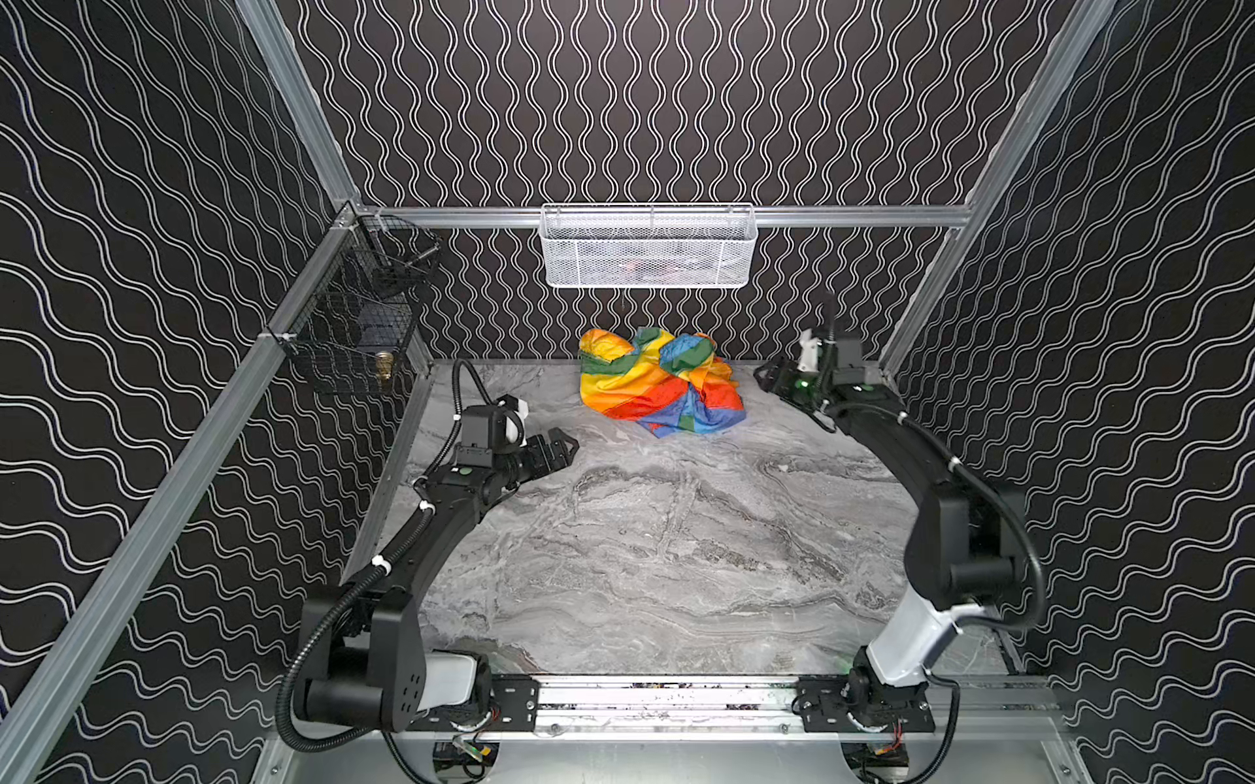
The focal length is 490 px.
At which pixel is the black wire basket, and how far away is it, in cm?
(348, 334), 94.5 cm
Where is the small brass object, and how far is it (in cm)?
(383, 359), 82.7 cm
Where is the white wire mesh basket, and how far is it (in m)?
(644, 246), 0.616 m
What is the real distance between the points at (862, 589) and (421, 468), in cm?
89.1
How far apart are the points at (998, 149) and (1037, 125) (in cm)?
5.9
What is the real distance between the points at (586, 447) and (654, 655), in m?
0.440
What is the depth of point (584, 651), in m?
0.809
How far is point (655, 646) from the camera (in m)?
0.815
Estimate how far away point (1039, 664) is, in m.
0.793
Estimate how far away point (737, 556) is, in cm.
90.9
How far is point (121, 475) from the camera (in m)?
0.516
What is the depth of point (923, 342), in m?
1.129
